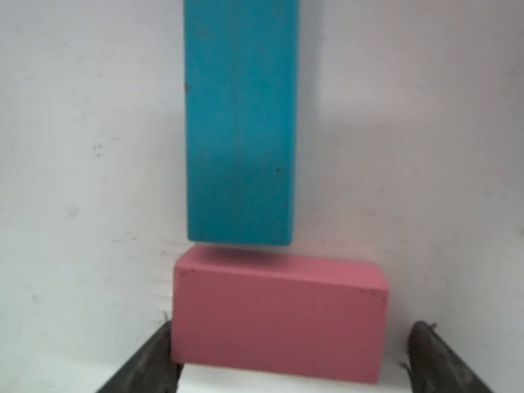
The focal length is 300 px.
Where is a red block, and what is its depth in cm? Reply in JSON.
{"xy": [279, 313], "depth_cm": 7.5}
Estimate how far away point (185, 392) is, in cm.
10.3
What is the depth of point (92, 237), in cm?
9.6
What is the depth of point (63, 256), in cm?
9.7
